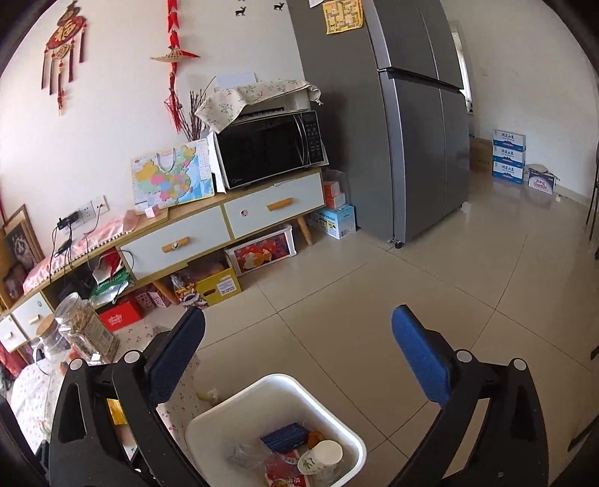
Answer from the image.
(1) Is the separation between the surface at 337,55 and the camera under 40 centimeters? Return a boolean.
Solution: False
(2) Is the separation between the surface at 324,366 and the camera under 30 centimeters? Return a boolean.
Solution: False
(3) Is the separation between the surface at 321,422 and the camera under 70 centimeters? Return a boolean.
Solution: True
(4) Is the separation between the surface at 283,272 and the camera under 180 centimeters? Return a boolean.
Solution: True
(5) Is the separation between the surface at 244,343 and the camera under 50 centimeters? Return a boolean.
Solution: False
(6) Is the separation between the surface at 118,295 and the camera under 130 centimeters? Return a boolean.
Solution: True
